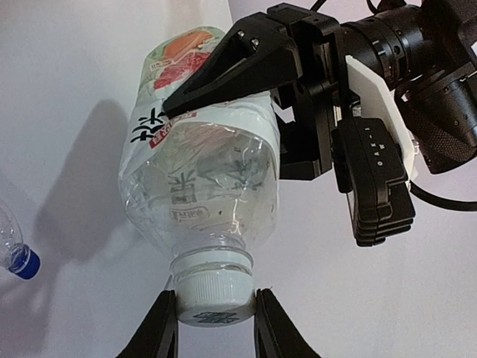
Q: Suppose you list the objects from nearest to farthest relative to the camera. Is the bottle seen at [199, 170] listed earlier than the blue cap seen at [31, 268]?
A: Yes
Q: After a quarter turn clockwise, is the white cap seen at [214, 291] above or below the blue cap seen at [31, 268]?
A: Below
Q: In pixel coordinates where y counts downward from the top row, which of the bottle seen at [199, 170] or the blue cap seen at [31, 268] has the larger y value?
A: The blue cap
Q: If this were one lens of a stereo pair, which would show the larger disparity between left and right images: the white cap seen at [214, 291] or the blue cap seen at [31, 268]?
A: The white cap
Q: To increase the gap between the blue cap seen at [31, 268] and the bottle seen at [199, 170] by moving only the blue cap seen at [31, 268], do I sweep it right or left in the image?
A: Left
